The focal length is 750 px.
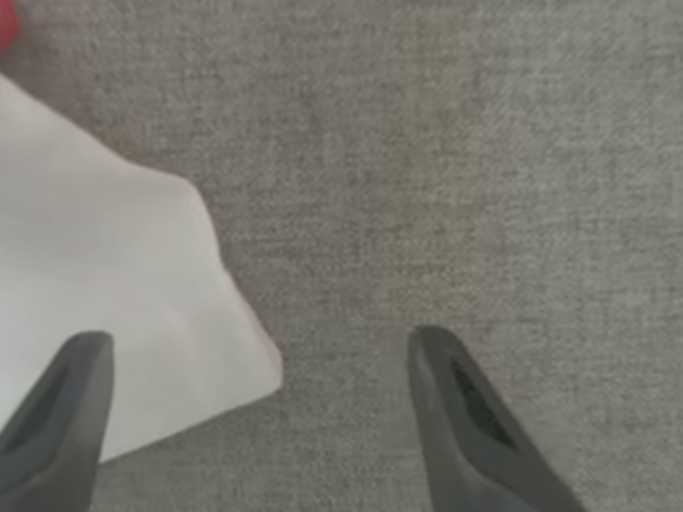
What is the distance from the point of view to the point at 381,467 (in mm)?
115

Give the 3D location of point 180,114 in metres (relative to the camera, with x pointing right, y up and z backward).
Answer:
(-0.024, 0.021, -0.110)

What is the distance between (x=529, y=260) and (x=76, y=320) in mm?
69

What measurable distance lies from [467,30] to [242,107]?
1.35 inches

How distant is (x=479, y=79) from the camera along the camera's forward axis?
0.11m

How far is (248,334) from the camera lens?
0.354ft

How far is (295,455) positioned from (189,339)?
0.03 meters

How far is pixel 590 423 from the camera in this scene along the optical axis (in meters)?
0.12

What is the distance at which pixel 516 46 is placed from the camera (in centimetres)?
11.1

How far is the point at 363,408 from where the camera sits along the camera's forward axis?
0.11 m

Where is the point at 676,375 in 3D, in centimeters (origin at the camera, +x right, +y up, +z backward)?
(5.1, -1.8, -11.5)

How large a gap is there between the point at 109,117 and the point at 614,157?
75 millimetres

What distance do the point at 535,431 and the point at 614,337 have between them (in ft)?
0.06

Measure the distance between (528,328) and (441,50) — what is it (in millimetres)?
43

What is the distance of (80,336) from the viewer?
9.9cm

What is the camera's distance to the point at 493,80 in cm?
11.2

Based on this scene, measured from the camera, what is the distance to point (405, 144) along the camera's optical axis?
4.39 inches

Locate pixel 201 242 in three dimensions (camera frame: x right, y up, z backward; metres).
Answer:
(-0.021, 0.002, -0.108)
